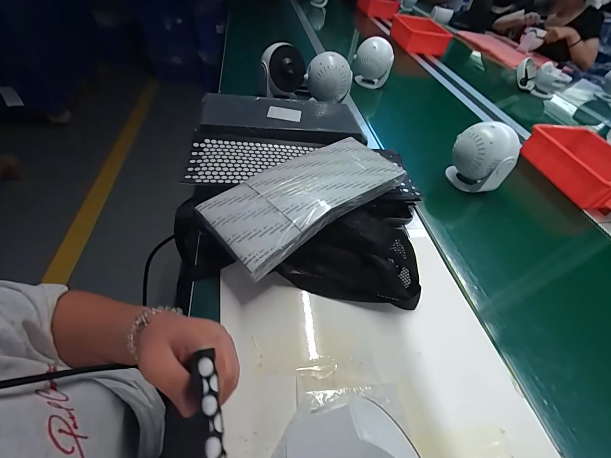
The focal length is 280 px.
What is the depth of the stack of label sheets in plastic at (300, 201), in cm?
43.2
